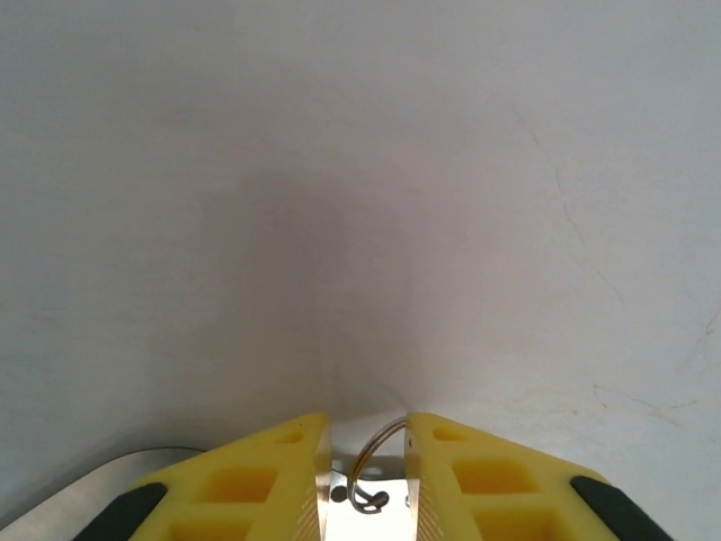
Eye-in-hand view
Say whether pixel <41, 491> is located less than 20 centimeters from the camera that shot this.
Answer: Yes
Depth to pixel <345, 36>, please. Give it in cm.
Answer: Roughly 9.1 centimeters
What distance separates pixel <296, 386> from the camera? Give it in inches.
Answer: Roughly 3.8 inches
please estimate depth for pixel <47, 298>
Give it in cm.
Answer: Roughly 8.6 centimeters
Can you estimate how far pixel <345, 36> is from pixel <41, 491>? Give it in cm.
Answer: Roughly 11.2 centimeters
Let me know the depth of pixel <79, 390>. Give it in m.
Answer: Roughly 0.089 meters
